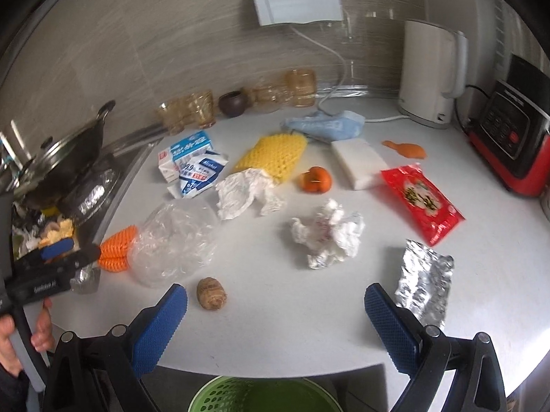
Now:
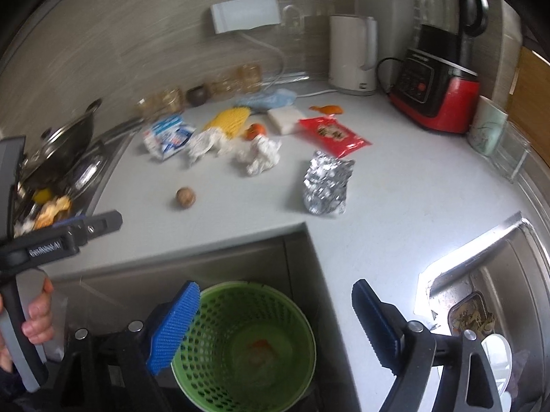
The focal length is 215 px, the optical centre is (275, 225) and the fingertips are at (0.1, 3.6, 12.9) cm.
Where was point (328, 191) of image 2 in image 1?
[420, 312]
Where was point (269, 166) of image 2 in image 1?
[344, 260]
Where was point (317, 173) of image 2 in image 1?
[410, 281]
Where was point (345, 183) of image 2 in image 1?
[442, 302]
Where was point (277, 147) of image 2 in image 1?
[358, 232]
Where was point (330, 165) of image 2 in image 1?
[423, 264]
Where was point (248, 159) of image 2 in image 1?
[310, 243]
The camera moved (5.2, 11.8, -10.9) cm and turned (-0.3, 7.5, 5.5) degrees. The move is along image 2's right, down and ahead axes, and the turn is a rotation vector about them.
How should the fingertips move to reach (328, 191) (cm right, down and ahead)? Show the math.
Match in image 1: (420, 312)
Lens distortion: too large to triangulate
Estimated depth ≈ 28.7 cm
Right of the camera ≈ 7.3 cm
Down from the camera ≈ -4.6 cm
Offset = (right, down, depth) - fingertips = (7.3, -4.6, 28.7) - (0.1, 3.6, 12.9) = (7.2, -8.2, 15.8) cm
Would the fingertips close on that exact spot? no
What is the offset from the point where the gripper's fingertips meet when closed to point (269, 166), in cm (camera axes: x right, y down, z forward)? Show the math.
Match in image 1: (344, 260)
Lens distortion: small
Without the rotation = (344, 260) rotated by (0.3, -7.5, -5.5) degrees = (317, 252)
Disparity in y = 252 - 166 = 86 px
Pixels from centre = 252 - 225 = 27 px
Depth = (focal length * move down - pixels from centre * move ahead) / disparity = (215 * 11.8 - 27 * (-10.9)) / 86 = (2537 - (-294.3)) / 86 = 2831.3 / 86 = 32.9 cm
Right of the camera ≈ -0.8 cm
Down from the camera ≈ -9.3 cm
Offset = (right, down, depth) - fingertips = (-0.8, -9.3, 32.9) - (0.1, 3.6, 12.9) = (-0.9, -12.9, 20.0) cm
Would the fingertips close on that exact spot? no
